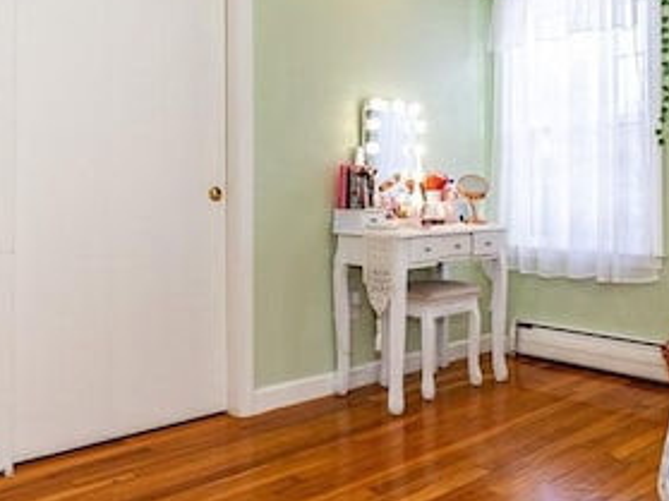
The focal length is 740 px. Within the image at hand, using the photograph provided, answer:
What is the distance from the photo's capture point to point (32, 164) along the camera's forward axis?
2.48m

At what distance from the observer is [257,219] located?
10.3 ft

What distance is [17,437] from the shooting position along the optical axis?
2.54m

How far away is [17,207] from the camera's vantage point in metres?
2.46

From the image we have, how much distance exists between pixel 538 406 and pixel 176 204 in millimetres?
1784

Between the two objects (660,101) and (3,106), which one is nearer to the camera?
(3,106)

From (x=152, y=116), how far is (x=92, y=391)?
3.48 ft

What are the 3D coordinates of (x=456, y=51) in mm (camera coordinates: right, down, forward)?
(664, -1108, 4079)

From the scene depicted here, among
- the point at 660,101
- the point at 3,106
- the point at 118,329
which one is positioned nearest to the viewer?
the point at 3,106

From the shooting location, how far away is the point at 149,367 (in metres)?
2.91

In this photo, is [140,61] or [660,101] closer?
[140,61]

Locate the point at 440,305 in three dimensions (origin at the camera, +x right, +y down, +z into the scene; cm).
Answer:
(45, 23, 336)

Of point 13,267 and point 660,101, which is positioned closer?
point 13,267

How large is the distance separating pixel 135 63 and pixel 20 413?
4.37ft

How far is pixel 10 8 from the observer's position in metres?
2.33

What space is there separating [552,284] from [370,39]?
1663 millimetres

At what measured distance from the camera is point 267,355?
3221mm

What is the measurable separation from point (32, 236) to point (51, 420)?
2.17 feet

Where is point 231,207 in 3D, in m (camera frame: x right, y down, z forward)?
(-0.44, -0.19, 3.08)

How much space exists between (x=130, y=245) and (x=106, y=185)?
252mm

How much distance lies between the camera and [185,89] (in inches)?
114

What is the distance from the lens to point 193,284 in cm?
302

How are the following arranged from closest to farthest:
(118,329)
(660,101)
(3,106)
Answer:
(3,106) < (118,329) < (660,101)
